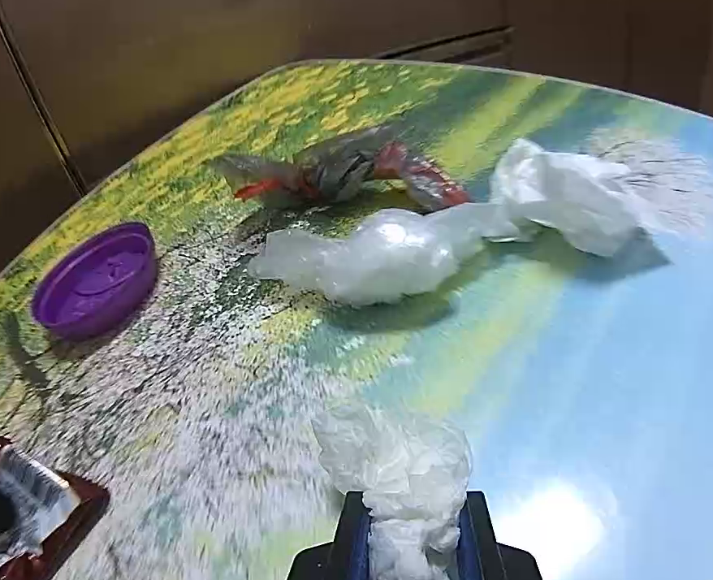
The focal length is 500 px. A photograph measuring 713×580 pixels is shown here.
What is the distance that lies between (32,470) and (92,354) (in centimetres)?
8.7

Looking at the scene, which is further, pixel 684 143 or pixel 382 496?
pixel 684 143

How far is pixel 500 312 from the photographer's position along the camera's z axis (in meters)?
0.189

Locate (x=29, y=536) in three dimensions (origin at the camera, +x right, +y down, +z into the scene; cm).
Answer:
(-13.1, 8.6, 14.7)

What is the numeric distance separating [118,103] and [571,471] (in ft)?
1.698

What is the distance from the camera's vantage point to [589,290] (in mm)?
187

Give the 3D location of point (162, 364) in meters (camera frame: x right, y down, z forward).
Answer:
(-0.088, 0.031, 0.214)

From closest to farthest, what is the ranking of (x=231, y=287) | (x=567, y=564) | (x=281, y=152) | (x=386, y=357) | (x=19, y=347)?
(x=567, y=564), (x=386, y=357), (x=231, y=287), (x=19, y=347), (x=281, y=152)

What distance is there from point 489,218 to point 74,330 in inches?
8.26

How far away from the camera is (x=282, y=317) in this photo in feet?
0.709

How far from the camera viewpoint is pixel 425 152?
295 mm

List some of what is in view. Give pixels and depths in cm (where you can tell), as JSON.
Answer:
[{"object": "purple lid", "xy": [95, 290]}, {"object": "clear plastic bag", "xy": [364, 257]}, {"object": "white crumpled bag", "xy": [566, 192], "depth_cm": 19.0}, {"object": "crumpled white plastic wad", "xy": [404, 492], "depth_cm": 11.6}]

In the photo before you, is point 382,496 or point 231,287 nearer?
point 382,496

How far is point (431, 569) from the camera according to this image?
0.102 m

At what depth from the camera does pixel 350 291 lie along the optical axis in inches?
7.47

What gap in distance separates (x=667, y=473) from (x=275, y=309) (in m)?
0.169

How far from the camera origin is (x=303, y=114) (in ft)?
1.276

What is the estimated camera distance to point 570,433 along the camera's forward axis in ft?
0.475
